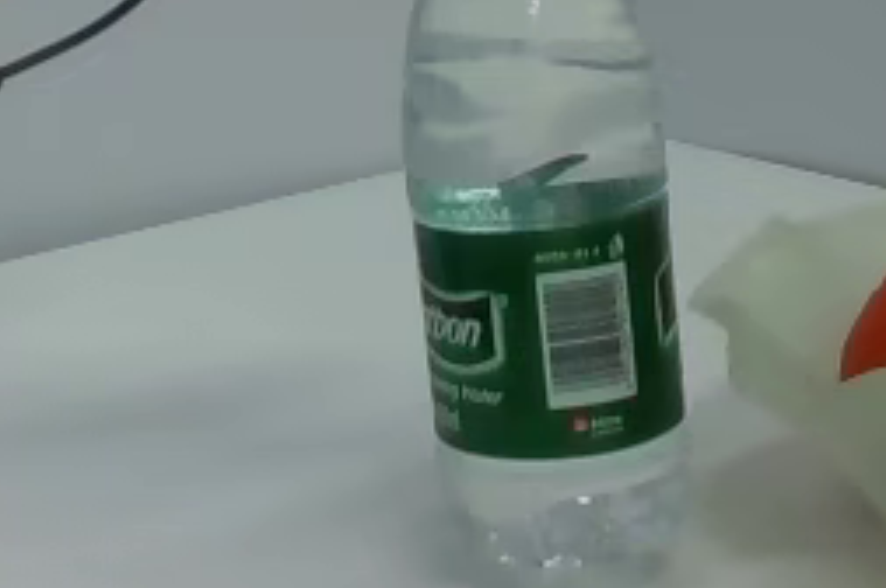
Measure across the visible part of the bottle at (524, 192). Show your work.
Real size ≈ 5.7 cm
Endpoints: (412, 201), (663, 182)
Size in the image = √((663 − 412)² + (201 − 182)²) = 252 px
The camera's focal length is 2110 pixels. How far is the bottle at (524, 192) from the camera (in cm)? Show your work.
Depth = focal length × real size / size in the image = 2110 × 5.7 / 252 = 47.7 cm
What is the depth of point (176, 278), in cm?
84.2
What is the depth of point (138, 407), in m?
0.687
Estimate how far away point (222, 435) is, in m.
0.649
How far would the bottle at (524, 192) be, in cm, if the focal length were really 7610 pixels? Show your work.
Depth = focal length × real size / size in the image = 7610 × 5.7 / 252 = 172.1 cm
